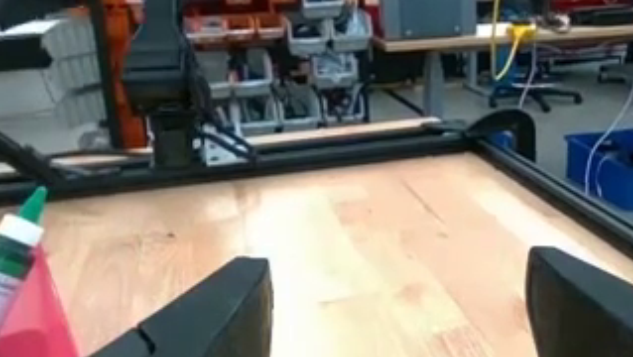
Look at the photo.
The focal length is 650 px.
Am I right that the green-topped bottle @ [0, 278] is closer to the camera than the surface at [344, 22], or not? Yep
What's the spatial distance between the surface at [195, 221] and the green-topped bottle @ [0, 278]? Give it in feet. Number only. 0.8
Depth of the surface at [362, 54] from the viewer? Give it in feet. Number only. 7.6
Compute the depth of the surface at [201, 227] in camera coordinates. Give it in feet. Number only. 2.1
The surface at [96, 110] farther than the surface at [195, 221] by? Give it in feet. Number only. 6.3
farther from camera: the surface at [14, 70] or the surface at [602, 161]? surface at [14, 70]
Measure the surface at [96, 110] to the surface at [602, 161], straight line. Give it in feet. Number only. 6.5
